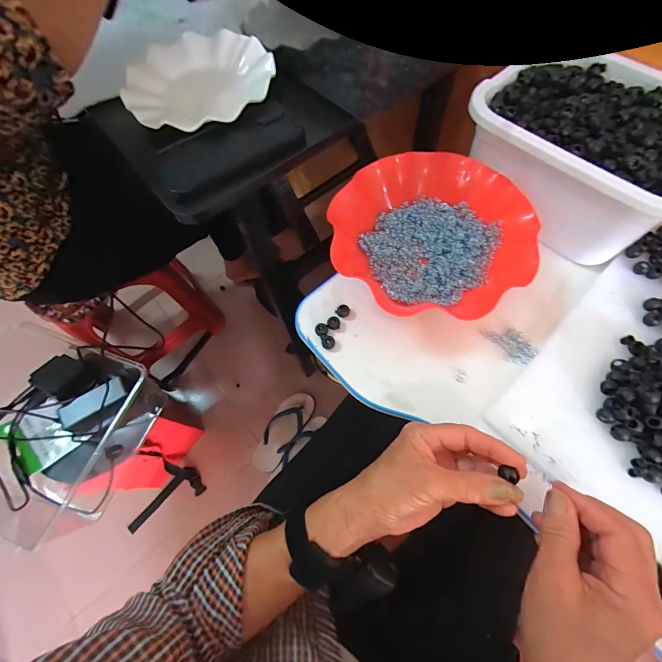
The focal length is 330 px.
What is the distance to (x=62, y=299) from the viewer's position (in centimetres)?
65.9

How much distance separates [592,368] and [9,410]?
933 millimetres

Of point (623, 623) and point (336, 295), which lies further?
point (336, 295)

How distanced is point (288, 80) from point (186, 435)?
34.29 inches

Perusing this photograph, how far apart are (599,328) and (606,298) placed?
45mm

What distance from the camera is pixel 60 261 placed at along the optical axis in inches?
22.65

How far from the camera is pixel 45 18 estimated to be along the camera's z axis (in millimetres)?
296

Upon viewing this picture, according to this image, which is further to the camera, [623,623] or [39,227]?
[39,227]

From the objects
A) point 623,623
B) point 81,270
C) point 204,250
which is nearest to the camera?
point 623,623

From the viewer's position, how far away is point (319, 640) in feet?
1.026

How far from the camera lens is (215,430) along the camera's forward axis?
39.16 inches

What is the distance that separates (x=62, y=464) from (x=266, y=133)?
72.8cm

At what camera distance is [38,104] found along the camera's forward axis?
314 millimetres

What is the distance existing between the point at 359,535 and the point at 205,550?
14.7 centimetres

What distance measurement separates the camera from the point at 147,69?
41.9cm

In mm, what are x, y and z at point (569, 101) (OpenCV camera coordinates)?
(263, -254, 365)

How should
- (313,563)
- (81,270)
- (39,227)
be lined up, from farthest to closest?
(81,270) > (39,227) > (313,563)

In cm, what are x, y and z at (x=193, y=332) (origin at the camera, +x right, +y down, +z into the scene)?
(-43.4, 0.5, 104.0)

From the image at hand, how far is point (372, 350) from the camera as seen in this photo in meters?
0.380

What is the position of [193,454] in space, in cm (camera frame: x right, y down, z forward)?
(-40.0, 35.9, 96.2)

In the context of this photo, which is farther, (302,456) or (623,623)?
(302,456)

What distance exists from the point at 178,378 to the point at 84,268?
0.525m

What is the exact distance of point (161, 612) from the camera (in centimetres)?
26.9
